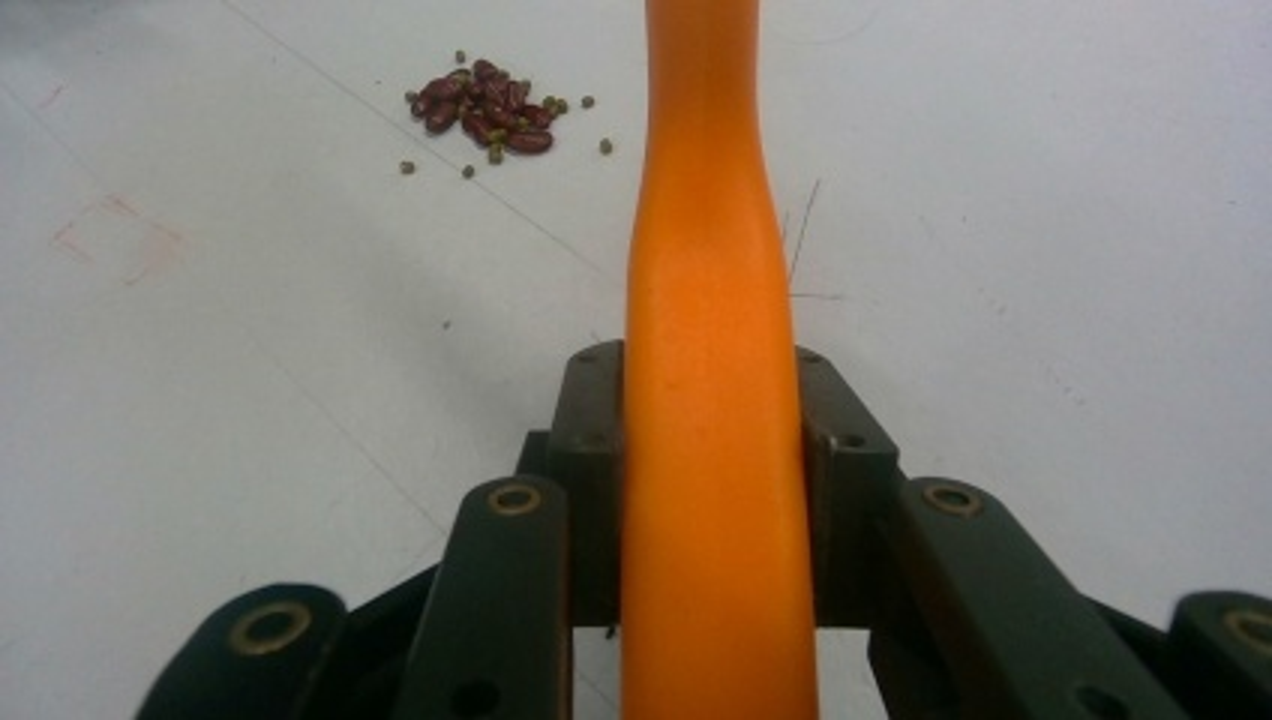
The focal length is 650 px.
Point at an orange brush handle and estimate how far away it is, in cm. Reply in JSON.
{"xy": [718, 577], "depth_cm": 7.3}
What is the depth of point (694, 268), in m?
0.09
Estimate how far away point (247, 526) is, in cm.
18.1
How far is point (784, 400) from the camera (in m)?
0.08
